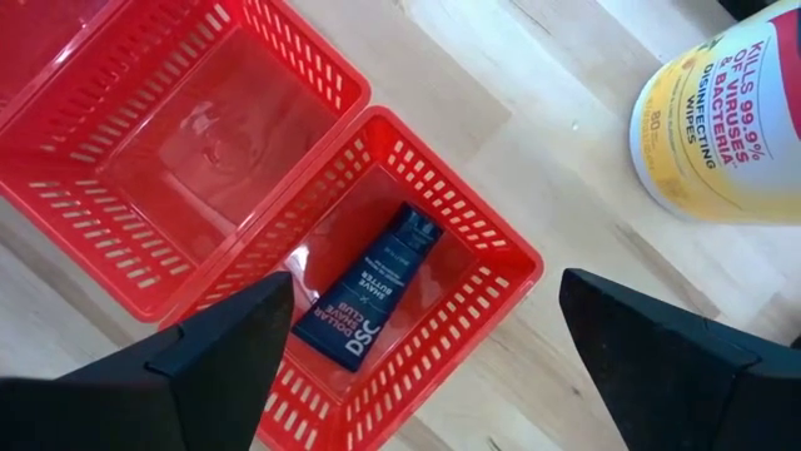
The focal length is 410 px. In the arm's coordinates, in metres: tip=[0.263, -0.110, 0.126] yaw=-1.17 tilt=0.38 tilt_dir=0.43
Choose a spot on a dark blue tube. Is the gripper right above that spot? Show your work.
Dark blue tube: pixel (374, 295)
Going straight down, the gripper lands at: (422, 263)
Offset right in the picture ≈ -0.026 m
Offset up in the picture ≈ -0.018 m
Picture right, in the arm's axes = (cos(yaw), sin(yaw)) = (cos(-1.17), sin(-1.17)) = (0.390, -0.921)
Picture up, in the arm's axes = (-sin(yaw), cos(yaw)) = (0.921, 0.390)
Move = offset right * picture right + offset up * picture up = -0.026 * (0.390, -0.921) + (-0.018) * (0.921, 0.390) = (-0.027, 0.017) m
New position = tip + move = (0.263, -0.110) + (-0.027, 0.017) = (0.236, -0.093) m
Length of the move = sqrt((-0.027)^2 + 0.017^2) = 0.032 m
Lined up (within 0.02 m)? 0.032 >= 0.02, so no
